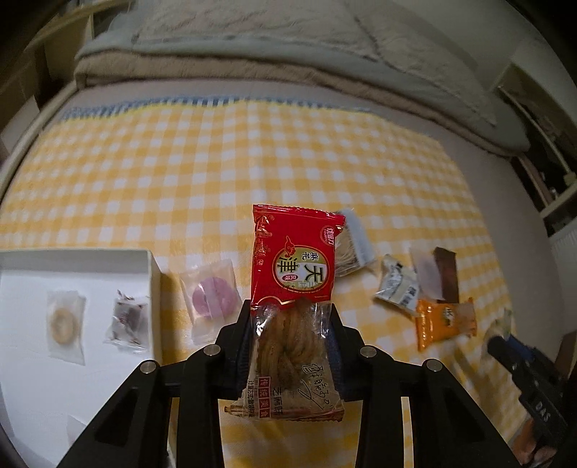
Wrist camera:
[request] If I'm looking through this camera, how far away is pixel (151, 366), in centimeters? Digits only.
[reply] 6.2
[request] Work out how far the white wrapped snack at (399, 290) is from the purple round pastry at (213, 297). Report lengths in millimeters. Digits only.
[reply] 188
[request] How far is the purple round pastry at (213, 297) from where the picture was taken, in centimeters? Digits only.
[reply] 18.4
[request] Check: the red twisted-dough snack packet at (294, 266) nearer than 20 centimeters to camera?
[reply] Yes
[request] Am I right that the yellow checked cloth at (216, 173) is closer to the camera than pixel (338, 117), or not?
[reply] Yes
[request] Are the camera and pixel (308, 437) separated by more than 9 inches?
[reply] No
